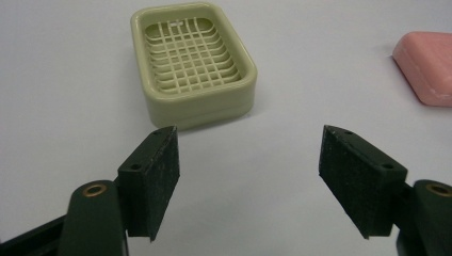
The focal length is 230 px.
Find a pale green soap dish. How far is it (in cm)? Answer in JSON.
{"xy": [198, 72], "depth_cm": 19.9}
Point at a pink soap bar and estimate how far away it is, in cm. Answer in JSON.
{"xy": [422, 50], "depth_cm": 20.8}
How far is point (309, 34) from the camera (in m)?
0.258
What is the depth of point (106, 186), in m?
0.068
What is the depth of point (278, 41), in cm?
24.9
